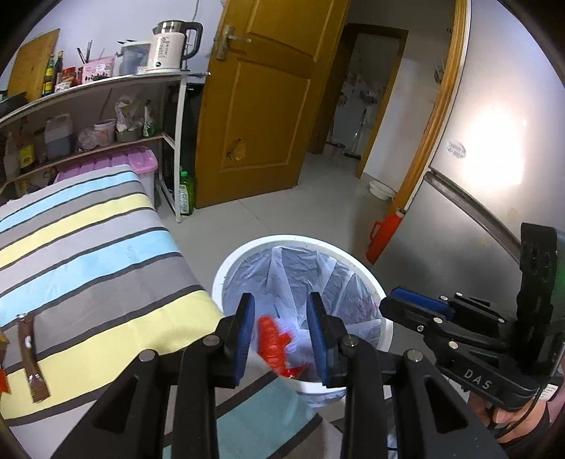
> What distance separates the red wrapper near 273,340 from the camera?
0.335 m.
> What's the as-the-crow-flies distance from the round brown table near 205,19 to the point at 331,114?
Can't see any round brown table.
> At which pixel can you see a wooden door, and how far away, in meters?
261,105, 0.983 m
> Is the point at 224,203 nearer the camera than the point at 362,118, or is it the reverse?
The point at 224,203.
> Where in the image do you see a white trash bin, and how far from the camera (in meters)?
300,241, 0.350 m
